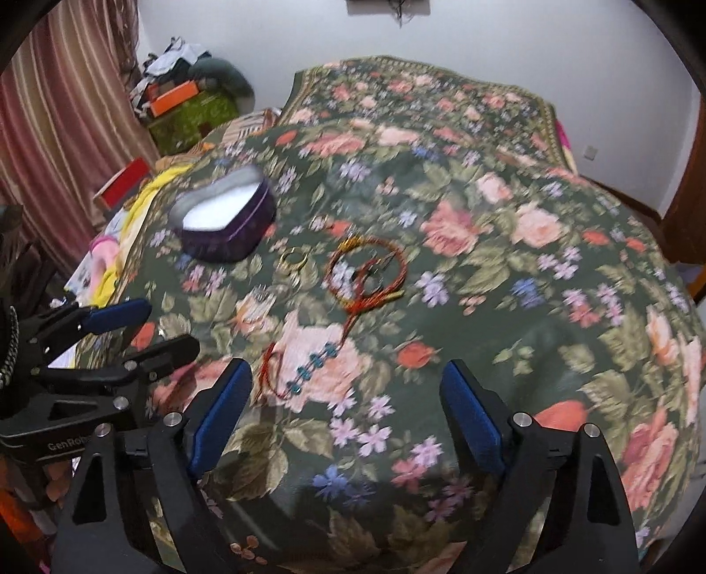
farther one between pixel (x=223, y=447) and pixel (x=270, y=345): pixel (x=270, y=345)
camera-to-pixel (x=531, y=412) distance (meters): 0.08
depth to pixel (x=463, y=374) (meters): 0.10
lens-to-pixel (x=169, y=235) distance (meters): 0.24
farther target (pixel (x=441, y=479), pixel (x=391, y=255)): pixel (x=391, y=255)
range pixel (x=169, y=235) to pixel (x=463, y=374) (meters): 0.29
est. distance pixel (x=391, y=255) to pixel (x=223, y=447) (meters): 0.16
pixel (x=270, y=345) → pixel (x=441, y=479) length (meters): 0.12
